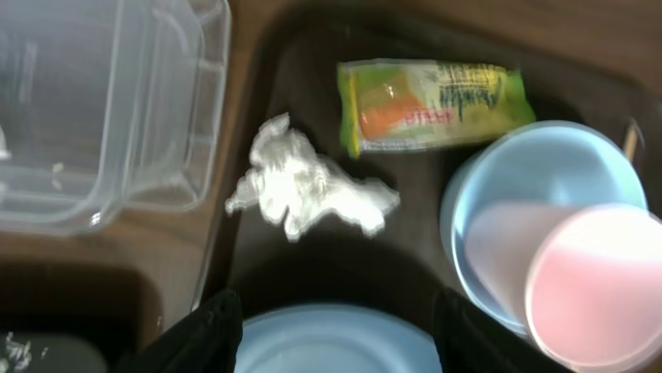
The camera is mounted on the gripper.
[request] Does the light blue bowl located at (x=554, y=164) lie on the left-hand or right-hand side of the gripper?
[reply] Right
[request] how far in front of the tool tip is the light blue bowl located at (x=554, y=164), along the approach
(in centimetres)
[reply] 12.9 cm
